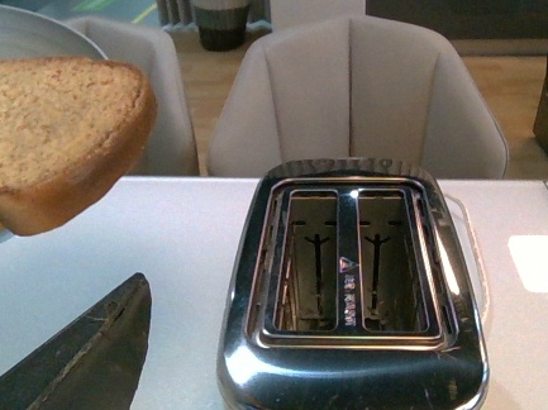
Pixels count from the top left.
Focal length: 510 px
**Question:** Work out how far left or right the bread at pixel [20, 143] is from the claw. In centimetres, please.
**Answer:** 12.4 centimetres to the left, approximately.

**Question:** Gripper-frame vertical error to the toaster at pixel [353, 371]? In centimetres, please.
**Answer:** Move 15.4 centimetres down.

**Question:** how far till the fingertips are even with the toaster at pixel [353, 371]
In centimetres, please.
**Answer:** Around 10.7 centimetres forward.

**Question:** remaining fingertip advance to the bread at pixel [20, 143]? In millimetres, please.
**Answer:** That'd be 102 millimetres.

